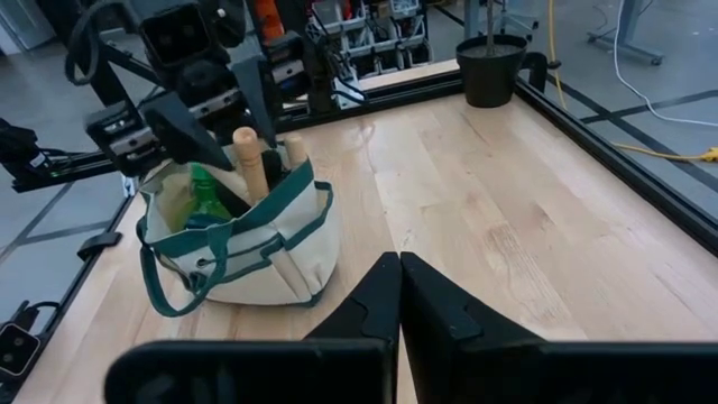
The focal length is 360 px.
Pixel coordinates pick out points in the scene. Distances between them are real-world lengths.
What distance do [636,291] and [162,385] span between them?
417 mm

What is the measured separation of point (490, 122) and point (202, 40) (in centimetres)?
48.1

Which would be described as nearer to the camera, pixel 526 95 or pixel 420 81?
pixel 526 95

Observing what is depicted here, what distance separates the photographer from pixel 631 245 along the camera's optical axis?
379 mm

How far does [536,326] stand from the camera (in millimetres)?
331

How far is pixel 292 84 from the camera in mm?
340

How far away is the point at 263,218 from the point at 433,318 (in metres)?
0.252

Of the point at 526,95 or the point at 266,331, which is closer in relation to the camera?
the point at 266,331

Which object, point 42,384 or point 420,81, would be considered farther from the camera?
point 420,81

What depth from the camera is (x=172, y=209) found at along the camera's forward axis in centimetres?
33.4

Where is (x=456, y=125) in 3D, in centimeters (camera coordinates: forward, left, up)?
(63.4, -16.6, 14.2)

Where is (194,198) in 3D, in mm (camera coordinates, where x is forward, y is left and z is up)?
(345, 159, 8)

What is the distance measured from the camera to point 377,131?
0.667m

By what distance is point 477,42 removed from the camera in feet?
2.177

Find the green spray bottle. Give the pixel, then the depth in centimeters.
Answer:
[210, 192], 33.3 centimeters

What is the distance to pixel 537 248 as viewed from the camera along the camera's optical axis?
39.9 centimetres

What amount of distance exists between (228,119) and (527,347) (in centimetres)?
32.5

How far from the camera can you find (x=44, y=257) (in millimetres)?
2060
